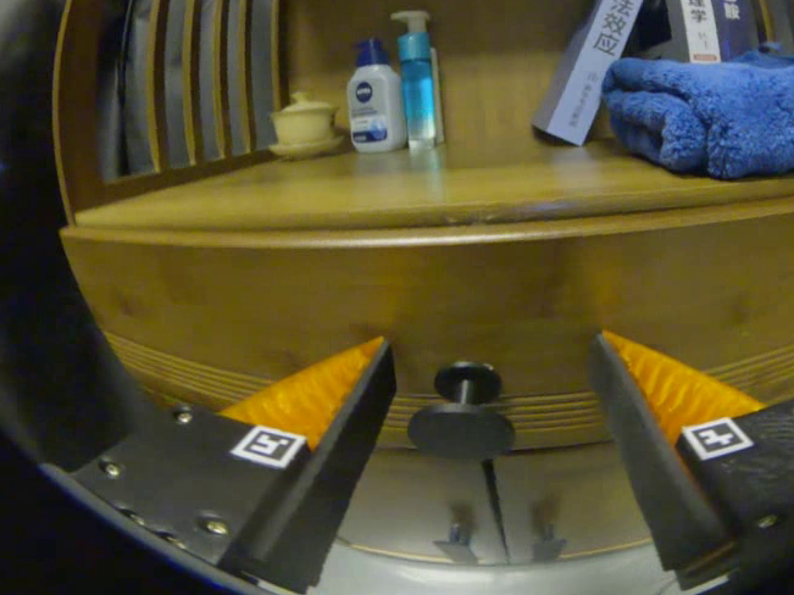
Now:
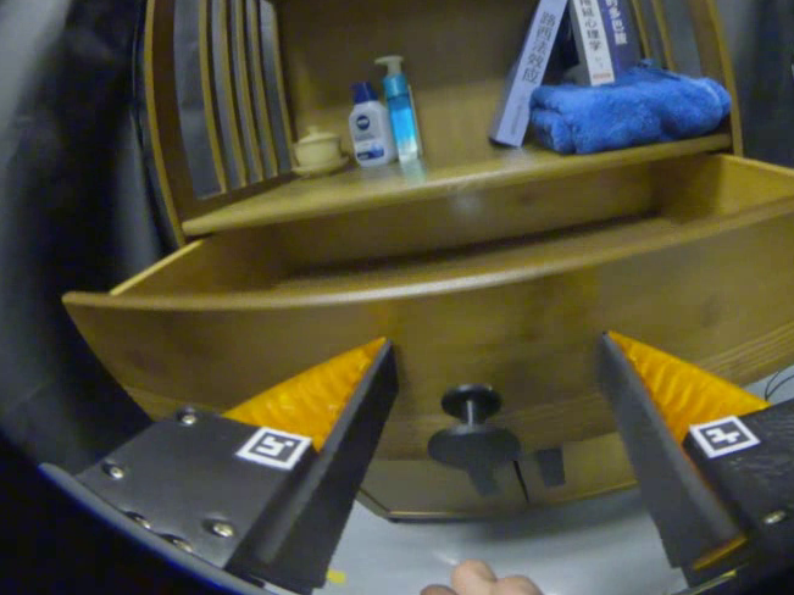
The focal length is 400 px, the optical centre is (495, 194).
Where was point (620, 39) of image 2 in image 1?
[730, 13]
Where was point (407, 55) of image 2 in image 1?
[438, 13]
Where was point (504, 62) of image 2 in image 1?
[567, 27]
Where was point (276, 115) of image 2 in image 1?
[260, 77]
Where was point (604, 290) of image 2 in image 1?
moved
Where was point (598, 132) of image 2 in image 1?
[757, 140]
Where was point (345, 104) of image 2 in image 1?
[348, 67]
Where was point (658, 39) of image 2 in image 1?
[790, 18]
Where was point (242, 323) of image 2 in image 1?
moved
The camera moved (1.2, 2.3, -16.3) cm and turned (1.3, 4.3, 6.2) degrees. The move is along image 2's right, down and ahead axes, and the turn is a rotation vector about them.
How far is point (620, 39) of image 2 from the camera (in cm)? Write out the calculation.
Same point in image 1: (730, 13)
Lens distortion: too large to triangulate
Estimated depth ≈ 46.8 cm
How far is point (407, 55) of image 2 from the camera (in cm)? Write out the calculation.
Same point in image 1: (438, 13)
Lens distortion: too large to triangulate
Estimated depth ≈ 62.1 cm
